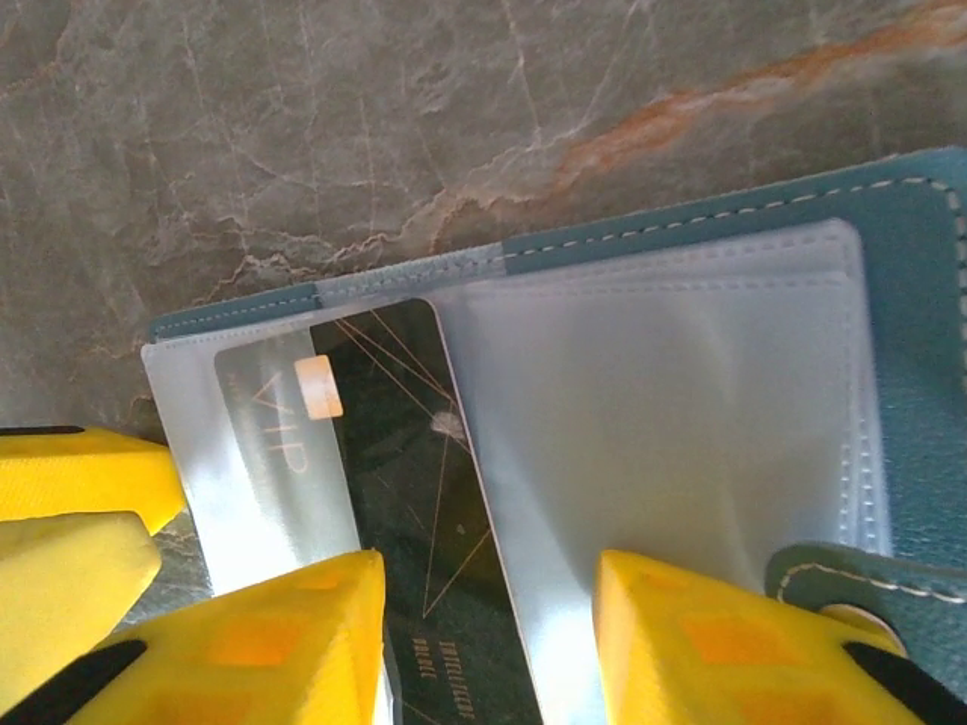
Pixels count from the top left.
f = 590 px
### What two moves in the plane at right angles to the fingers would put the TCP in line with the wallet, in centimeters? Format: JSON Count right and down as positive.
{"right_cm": 2.8, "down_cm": -3.7}

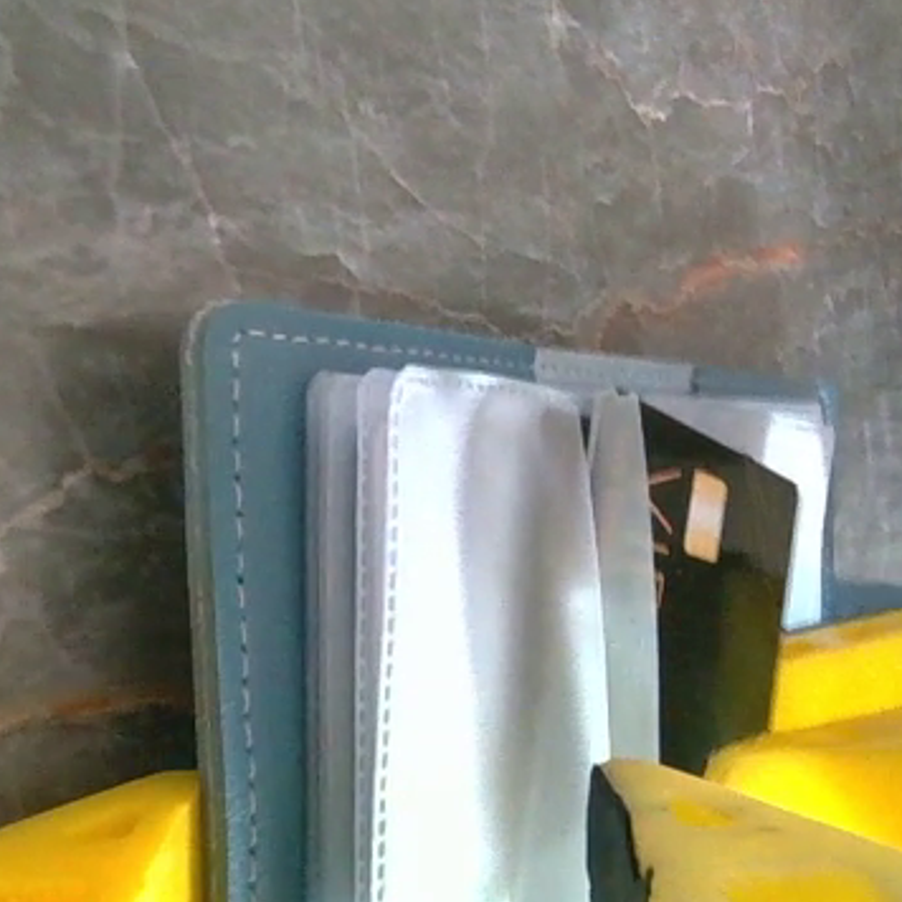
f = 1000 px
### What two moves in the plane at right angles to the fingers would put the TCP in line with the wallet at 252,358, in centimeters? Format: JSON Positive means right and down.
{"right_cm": -1.5, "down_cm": -4.0}

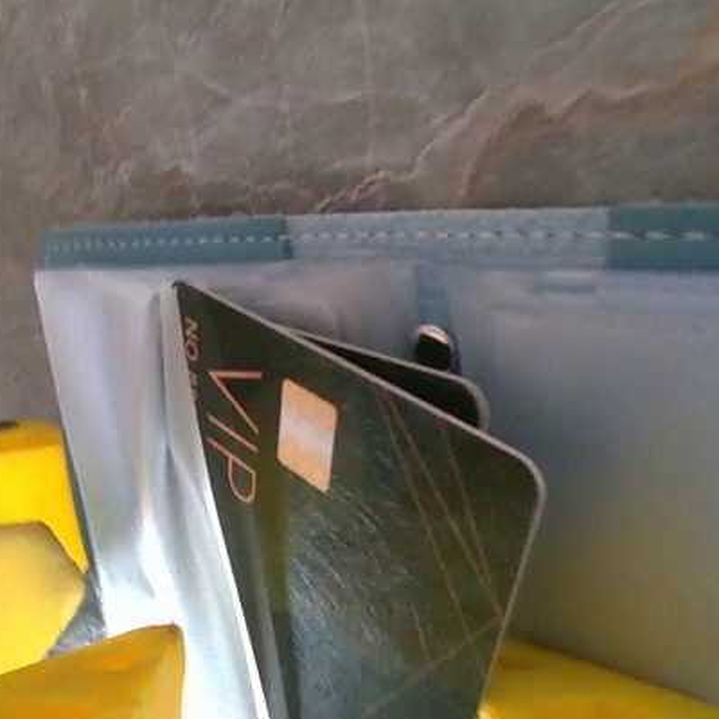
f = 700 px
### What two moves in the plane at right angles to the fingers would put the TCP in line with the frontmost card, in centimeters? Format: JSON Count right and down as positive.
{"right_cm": 0.7, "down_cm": -2.8}

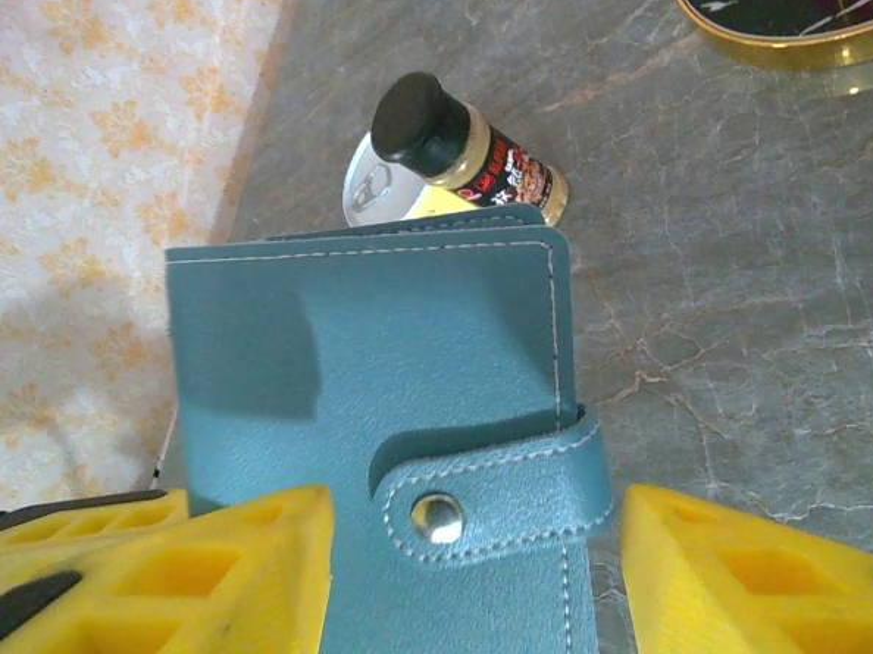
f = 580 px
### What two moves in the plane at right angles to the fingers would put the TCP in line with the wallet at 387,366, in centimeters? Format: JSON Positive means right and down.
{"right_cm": -1.7, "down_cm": -1.4}

